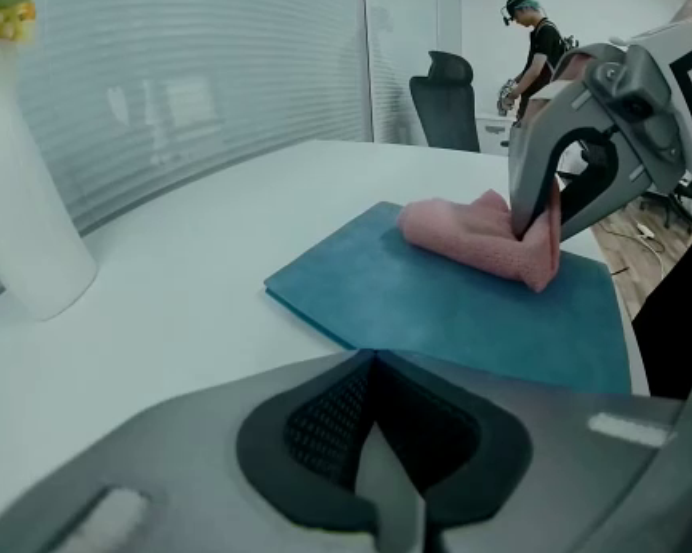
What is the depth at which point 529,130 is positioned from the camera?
113 millimetres

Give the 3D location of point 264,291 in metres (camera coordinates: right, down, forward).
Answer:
(-0.063, 0.012, 0.185)

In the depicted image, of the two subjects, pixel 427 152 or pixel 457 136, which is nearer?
pixel 427 152

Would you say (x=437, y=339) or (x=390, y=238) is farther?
(x=390, y=238)

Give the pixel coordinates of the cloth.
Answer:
[472, 240]

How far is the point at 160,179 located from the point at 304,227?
367 mm

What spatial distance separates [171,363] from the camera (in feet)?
0.46

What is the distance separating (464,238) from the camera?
0.528 ft

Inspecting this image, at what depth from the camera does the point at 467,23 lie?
154.2cm

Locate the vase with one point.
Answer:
[10,208]

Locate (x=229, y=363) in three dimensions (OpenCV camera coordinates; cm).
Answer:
(-7.0, 5.4, 14.1)

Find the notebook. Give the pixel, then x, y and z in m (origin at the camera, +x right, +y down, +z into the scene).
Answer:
(448, 302), at (0.066, 0.019, 0.151)

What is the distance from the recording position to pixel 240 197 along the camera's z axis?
33.4cm

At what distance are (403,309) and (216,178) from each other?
1.489 ft

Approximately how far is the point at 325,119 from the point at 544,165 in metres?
0.73

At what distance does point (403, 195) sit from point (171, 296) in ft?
0.90

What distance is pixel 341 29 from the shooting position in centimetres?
54.8

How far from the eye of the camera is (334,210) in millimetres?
278

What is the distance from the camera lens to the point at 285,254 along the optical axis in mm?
218

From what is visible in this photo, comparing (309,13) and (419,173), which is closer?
(419,173)
